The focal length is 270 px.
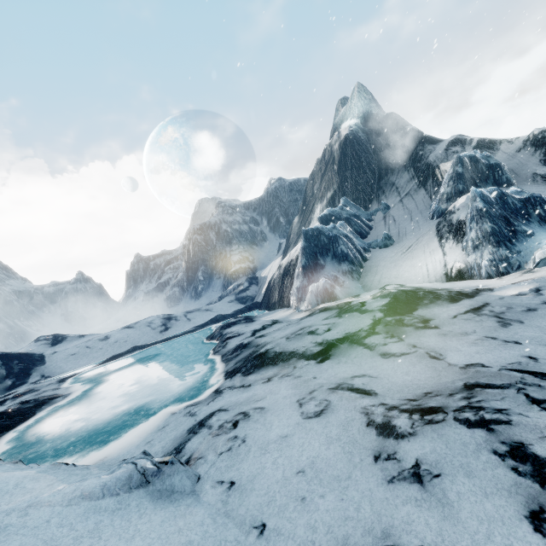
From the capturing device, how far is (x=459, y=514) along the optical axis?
326 cm

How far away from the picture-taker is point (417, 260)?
22234 millimetres

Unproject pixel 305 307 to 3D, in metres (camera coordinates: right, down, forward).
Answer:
(2.79, 2.94, 23.20)

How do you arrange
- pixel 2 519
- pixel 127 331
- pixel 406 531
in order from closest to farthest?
pixel 406 531, pixel 2 519, pixel 127 331

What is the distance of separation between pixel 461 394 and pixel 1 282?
10902cm

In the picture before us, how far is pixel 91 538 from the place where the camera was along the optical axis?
394 centimetres

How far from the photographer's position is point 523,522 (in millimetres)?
2953

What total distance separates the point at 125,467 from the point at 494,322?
1132cm

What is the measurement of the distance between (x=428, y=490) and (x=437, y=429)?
124 centimetres

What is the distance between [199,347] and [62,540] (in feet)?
63.0

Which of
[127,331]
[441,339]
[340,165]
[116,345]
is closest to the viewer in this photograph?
[441,339]

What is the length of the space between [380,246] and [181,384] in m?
22.8

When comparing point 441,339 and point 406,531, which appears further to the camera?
point 441,339

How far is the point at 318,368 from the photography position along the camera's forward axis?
30.9 feet

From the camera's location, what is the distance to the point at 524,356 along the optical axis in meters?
6.65

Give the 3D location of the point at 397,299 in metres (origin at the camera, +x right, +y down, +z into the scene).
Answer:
(6.13, 1.28, 13.40)

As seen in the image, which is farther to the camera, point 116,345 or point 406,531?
point 116,345

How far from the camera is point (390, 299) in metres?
13.5

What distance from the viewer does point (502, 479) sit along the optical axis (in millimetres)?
3461

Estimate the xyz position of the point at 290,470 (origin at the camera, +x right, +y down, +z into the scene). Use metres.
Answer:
(0.32, 3.59, 4.96)

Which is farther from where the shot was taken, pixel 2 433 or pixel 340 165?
pixel 340 165

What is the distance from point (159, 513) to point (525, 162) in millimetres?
37189

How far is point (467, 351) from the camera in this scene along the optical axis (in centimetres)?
761
